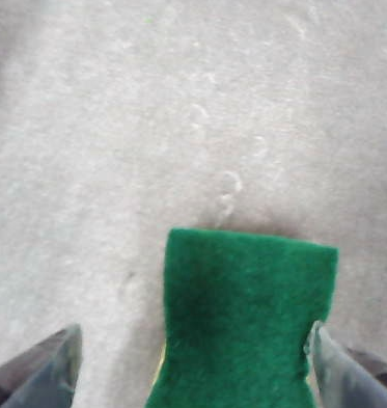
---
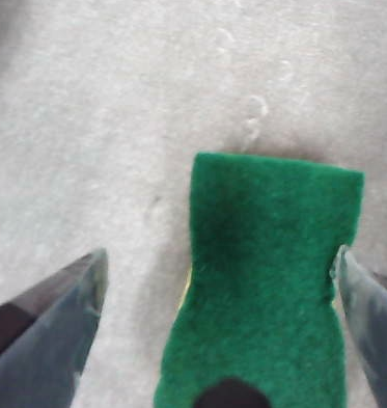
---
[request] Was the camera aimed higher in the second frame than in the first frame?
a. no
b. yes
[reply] a. no
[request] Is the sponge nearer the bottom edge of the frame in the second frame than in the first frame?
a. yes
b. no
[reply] b. no
